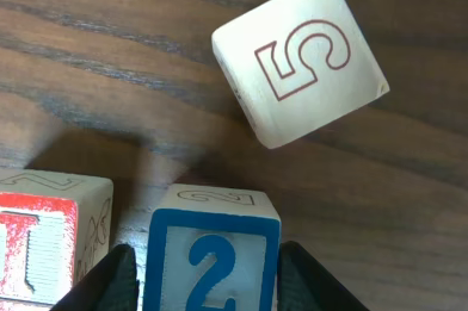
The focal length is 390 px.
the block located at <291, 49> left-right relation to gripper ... right
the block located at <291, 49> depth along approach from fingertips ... 13 millimeters
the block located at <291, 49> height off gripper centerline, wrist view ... up 52 millimeters
